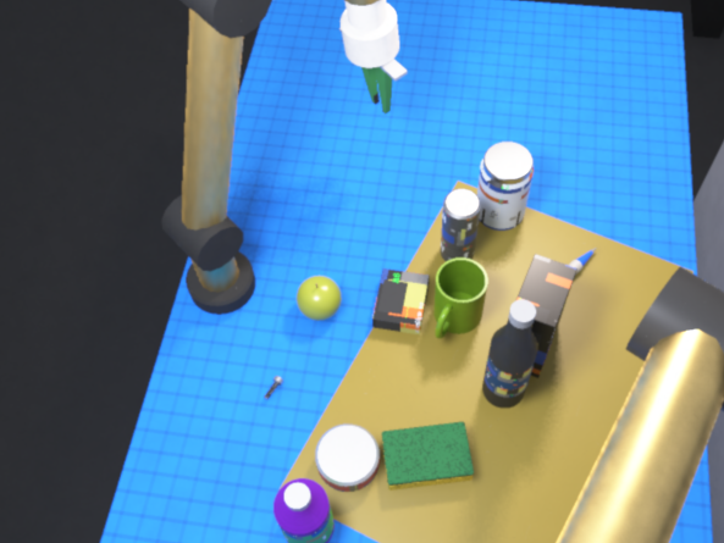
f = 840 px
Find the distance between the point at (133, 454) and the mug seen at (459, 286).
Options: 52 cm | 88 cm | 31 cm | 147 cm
52 cm
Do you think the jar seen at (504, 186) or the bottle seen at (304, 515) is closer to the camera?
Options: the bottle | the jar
the bottle
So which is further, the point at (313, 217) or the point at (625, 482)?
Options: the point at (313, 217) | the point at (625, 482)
the point at (313, 217)
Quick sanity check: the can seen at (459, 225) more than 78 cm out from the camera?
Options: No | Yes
Yes
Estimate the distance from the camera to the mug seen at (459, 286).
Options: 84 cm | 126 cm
126 cm
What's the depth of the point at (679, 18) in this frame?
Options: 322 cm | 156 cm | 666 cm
156 cm
